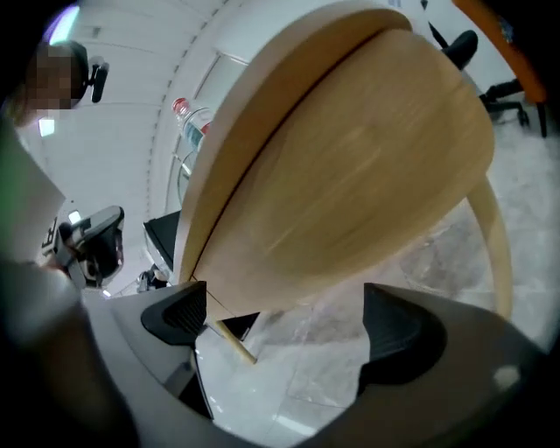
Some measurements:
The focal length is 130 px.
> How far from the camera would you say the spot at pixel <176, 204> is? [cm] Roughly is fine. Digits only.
229
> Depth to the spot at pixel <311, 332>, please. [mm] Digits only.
456
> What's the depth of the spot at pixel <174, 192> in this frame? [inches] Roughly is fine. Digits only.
86
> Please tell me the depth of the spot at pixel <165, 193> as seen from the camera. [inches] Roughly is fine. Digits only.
89
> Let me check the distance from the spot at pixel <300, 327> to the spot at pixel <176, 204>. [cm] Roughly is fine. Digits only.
302
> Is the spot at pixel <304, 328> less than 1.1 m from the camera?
yes
